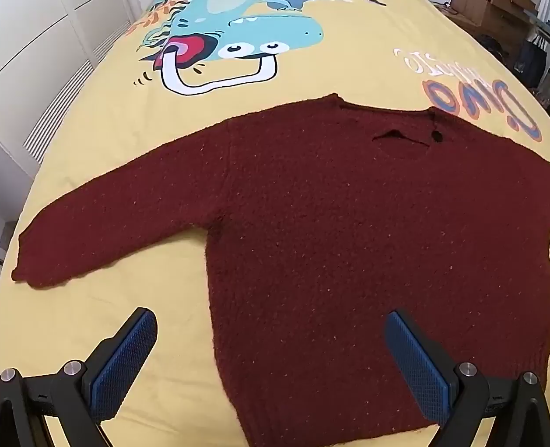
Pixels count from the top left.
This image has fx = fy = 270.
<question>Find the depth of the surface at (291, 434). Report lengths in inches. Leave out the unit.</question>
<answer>7.4</answer>
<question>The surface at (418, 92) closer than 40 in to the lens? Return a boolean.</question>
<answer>True</answer>
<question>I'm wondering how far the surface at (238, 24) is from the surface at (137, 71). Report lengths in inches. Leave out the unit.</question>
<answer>11.9</answer>
